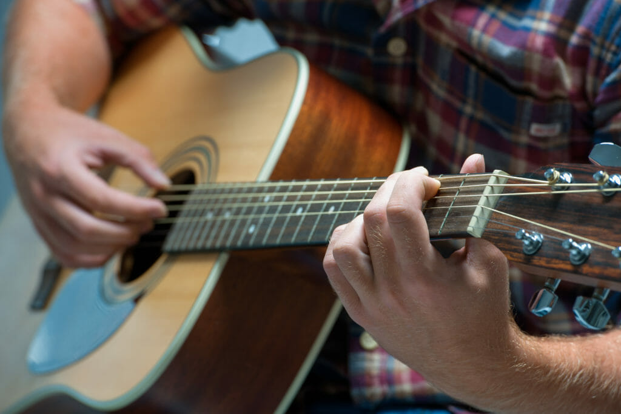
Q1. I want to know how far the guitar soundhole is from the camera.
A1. 79.3 cm

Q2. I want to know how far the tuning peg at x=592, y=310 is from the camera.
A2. 47.6 cm

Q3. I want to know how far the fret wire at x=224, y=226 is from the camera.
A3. 68.6 cm

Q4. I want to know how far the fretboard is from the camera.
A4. 62.1 cm

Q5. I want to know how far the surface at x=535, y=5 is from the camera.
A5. 66.5 cm

